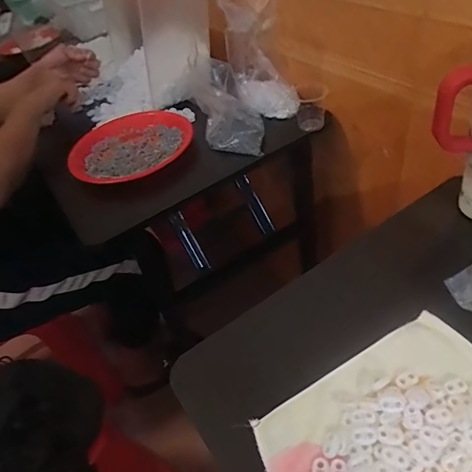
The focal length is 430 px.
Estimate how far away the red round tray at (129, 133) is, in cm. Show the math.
Endpoints: (67, 166), (193, 129)
Physical span ≈ 25.7 cm
Apparent span = √((193 - 67)² + (166 - 129)²) = 131 px
Depth = focal length × physical span / apparent span = 430 × 25.7 / 131 = 84.4 cm
